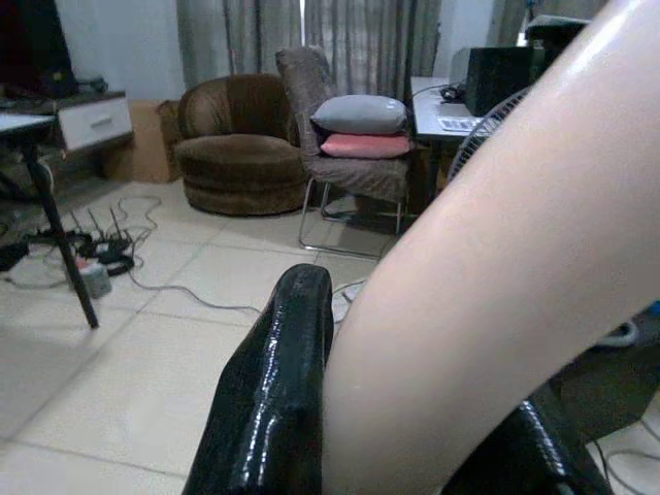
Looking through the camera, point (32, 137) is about one hundred centimetres away.
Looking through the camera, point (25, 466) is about eighty-seven centimetres away.
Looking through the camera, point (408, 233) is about six centimetres away.
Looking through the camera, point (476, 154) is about seven centimetres away.
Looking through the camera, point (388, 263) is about six centimetres away.
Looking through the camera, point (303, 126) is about one hundred fifty centimetres away.
